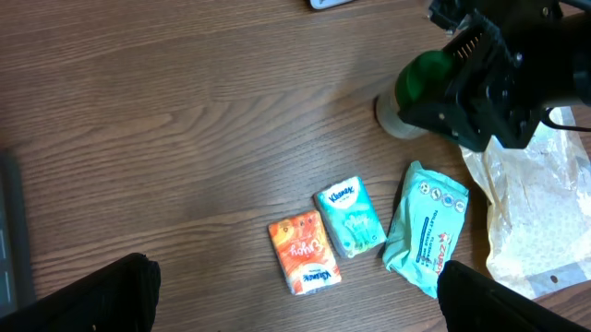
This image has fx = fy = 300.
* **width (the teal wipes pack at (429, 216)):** 0.07 m
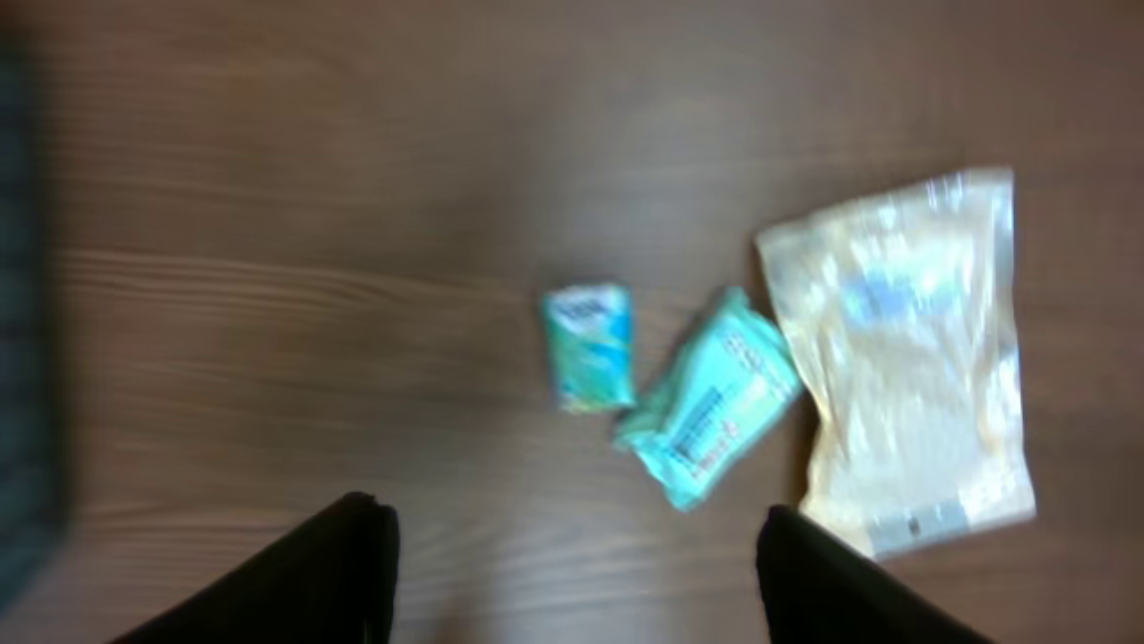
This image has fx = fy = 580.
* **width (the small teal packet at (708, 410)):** 0.07 m
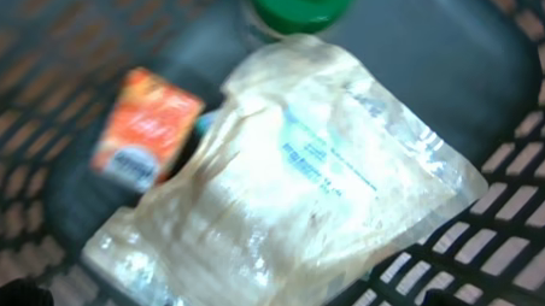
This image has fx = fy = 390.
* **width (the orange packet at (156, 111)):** 0.05 m
